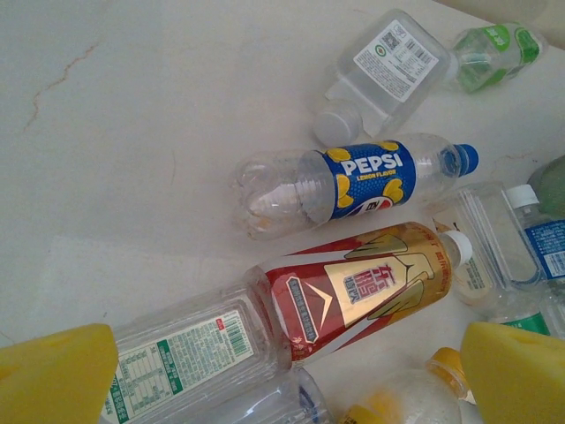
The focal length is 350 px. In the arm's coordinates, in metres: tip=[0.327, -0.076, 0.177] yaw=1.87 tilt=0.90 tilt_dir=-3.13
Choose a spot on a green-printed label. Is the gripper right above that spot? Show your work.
Green-printed label: at (181, 358)
Where the gripper would land: (223, 350)
Offset right in the picture ≈ -0.021 m
Offset up in the picture ≈ -0.004 m
Picture right, in the arm's axes = (cos(yaw), sin(yaw)) = (cos(1.87), sin(1.87)) = (-0.295, 0.956)
Picture up, in the arm's axes = (-sin(yaw), cos(yaw)) = (-0.956, -0.295)
Move = offset right × picture right + offset up × picture up = -0.021 × (-0.295, 0.956) + (-0.004) × (-0.956, -0.295) = (0.010, -0.019) m
Goal = tip + move = (0.327, -0.076) + (0.010, -0.019) = (0.337, -0.095) m
Distance to move = √(0.010² + (-0.019)²) = 0.021 m
Lined up (within 0.02 m)? 0.021 ≥ 0.02, so no
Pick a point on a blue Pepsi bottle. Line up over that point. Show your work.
Blue Pepsi bottle: at (353, 181)
Where the gripper would land: (223, 350)
Offset right in the picture ≈ 0.087 m
Offset up in the picture ≈ 0.113 m
Picture right, in the arm's axes = (cos(yaw), sin(yaw)) = (cos(1.87), sin(1.87)) = (-0.295, 0.956)
Picture up, in the arm's axes = (-sin(yaw), cos(yaw)) = (-0.956, -0.295)
Move = offset right × picture right + offset up × picture up = 0.087 × (-0.295, 0.956) + 0.113 × (-0.956, -0.295) = (-0.134, 0.050) m
Goal = tip + move = (0.327, -0.076) + (-0.134, 0.050) = (0.193, -0.026) m
Distance to move = √((-0.134)² + 0.050²) = 0.143 m
Lined up before moving (within 0.02 m)? 0.143 ≥ 0.02, so no
